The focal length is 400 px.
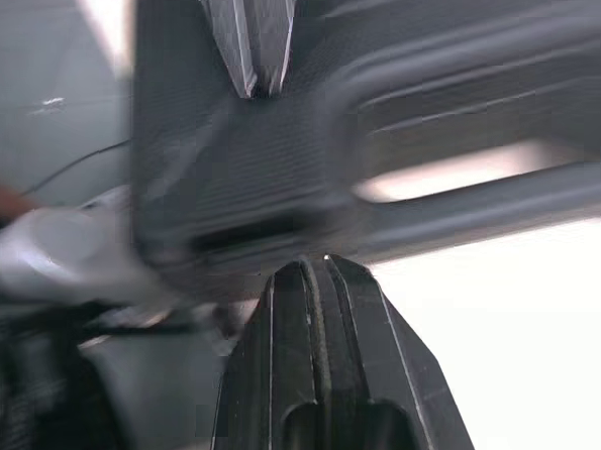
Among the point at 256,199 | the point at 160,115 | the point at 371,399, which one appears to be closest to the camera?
the point at 371,399

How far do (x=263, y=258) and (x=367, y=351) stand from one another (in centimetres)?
5.1

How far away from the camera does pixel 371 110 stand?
4.54 inches

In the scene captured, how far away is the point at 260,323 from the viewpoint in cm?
6.8

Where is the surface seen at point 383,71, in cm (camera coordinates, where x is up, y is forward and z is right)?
(4.2, 10.8, 2.2)

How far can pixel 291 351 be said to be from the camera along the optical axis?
2.45 inches

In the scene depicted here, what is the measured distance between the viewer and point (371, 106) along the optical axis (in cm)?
11.4

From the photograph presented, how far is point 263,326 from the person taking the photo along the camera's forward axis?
6.7cm

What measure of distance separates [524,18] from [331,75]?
5.6 centimetres

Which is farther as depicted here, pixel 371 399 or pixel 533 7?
pixel 533 7

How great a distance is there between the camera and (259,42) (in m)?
0.10

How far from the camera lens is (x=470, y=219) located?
0.366 feet

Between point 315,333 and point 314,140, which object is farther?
point 314,140

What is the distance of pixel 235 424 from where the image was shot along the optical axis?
0.06 meters

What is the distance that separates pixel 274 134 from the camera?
0.347 ft

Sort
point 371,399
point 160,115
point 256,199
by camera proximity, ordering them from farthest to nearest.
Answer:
point 160,115 > point 256,199 > point 371,399

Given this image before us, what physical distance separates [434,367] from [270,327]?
1.09 inches

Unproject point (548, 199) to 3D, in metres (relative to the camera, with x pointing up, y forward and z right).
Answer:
(0.007, 0.110, 0.069)

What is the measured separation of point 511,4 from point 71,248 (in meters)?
0.37

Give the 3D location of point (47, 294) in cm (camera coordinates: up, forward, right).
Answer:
(-5.9, 32.8, -21.5)

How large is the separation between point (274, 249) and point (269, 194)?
15 millimetres

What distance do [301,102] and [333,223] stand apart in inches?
1.34
